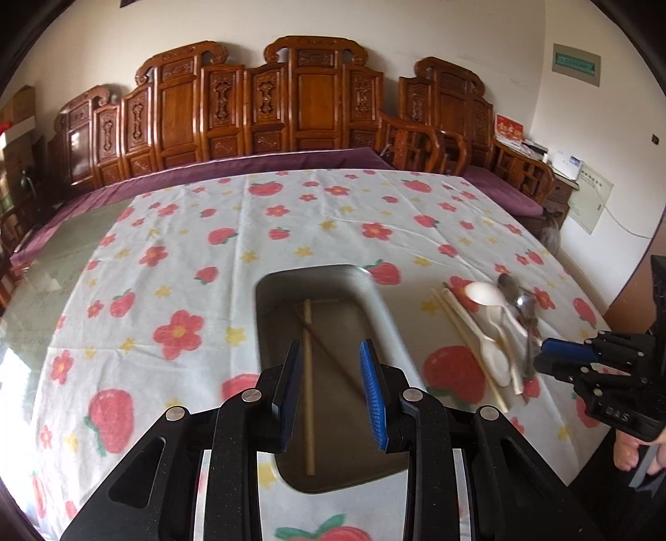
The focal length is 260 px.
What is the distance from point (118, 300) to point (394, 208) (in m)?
0.53

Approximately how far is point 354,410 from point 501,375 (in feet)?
0.57

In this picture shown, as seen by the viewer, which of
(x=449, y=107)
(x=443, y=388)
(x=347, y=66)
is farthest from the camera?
(x=449, y=107)

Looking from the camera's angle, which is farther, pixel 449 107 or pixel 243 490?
pixel 449 107

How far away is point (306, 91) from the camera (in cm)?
98.9

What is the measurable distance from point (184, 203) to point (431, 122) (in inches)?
52.74

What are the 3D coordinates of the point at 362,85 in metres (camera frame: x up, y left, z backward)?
(1.005, -0.154, -1.015)

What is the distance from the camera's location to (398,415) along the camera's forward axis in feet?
0.24

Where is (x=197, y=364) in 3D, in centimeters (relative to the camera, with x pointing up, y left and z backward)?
(-8.5, 14.2, -23.3)

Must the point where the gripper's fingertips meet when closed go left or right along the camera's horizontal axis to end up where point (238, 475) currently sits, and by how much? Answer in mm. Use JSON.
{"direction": "left", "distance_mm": 22}

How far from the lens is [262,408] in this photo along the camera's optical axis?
0.248ft

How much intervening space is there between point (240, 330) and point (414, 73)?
1.54 metres

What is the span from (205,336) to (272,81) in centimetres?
124.1

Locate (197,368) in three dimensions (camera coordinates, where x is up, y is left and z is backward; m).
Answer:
(-0.089, 0.141, -0.230)

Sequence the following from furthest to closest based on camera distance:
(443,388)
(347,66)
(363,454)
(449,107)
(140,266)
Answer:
(449,107) → (347,66) → (140,266) → (443,388) → (363,454)

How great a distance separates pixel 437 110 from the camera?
1.13 m

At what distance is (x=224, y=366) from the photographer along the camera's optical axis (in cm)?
23.6

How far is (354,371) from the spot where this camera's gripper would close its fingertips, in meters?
0.13

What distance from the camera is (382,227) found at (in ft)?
1.45

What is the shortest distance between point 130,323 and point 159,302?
0.169 feet

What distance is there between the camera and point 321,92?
100.4 centimetres

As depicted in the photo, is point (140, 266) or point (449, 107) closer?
point (140, 266)

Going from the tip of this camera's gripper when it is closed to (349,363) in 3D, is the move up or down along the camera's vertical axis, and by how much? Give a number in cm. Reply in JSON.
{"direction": "down", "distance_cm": 4.6}

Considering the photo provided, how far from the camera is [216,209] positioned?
1.508 feet

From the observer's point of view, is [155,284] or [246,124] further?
[246,124]

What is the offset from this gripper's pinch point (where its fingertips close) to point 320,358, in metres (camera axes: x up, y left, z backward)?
(-0.042, 0.012, -0.121)

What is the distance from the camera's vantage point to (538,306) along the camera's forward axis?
32.5cm
